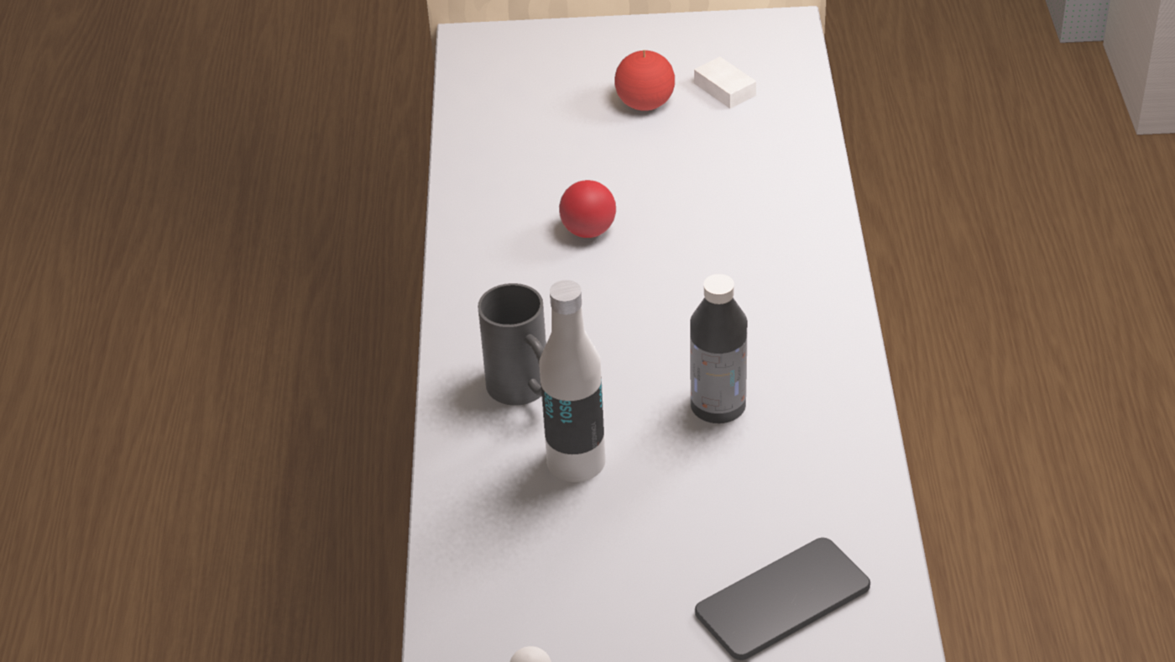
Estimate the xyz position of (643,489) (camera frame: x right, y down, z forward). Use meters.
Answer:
(0.056, 0.159, 2.016)

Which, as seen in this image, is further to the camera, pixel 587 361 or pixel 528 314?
pixel 528 314

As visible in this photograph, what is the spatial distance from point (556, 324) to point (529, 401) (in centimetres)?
22.2

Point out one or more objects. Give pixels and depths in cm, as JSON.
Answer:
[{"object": "ball", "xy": [587, 208], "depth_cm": 226.3}, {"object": "phone", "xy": [781, 598], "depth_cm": 189.5}]

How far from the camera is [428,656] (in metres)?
1.87

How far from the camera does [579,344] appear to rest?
1922 millimetres

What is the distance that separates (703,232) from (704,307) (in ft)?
1.05

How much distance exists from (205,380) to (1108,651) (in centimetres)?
146.0

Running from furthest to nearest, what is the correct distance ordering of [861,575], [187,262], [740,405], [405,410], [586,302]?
[187,262] > [405,410] > [586,302] > [740,405] > [861,575]

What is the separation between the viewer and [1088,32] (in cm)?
381.9

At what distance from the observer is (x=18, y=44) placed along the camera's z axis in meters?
3.98

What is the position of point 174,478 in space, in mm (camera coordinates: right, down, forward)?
(-634, 226, 3084)

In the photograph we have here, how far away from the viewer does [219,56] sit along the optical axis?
391.9 centimetres

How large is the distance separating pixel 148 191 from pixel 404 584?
3.523 ft

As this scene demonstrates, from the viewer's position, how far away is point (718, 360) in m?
2.02

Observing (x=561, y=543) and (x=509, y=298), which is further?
(x=509, y=298)

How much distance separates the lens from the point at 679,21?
262.7cm

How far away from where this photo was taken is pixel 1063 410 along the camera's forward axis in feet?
10.22
